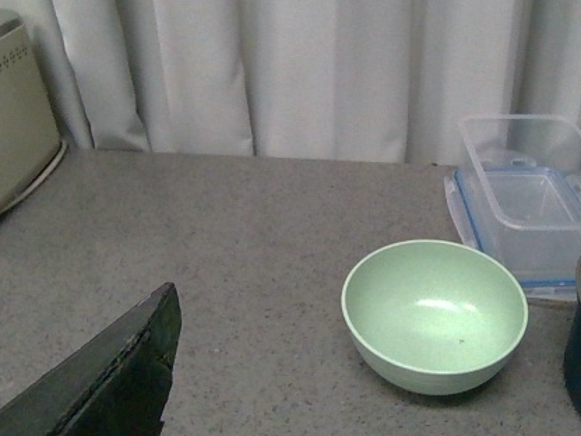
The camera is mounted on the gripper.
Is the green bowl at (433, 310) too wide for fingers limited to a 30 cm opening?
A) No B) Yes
A
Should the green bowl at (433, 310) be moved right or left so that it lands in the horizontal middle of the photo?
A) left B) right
A
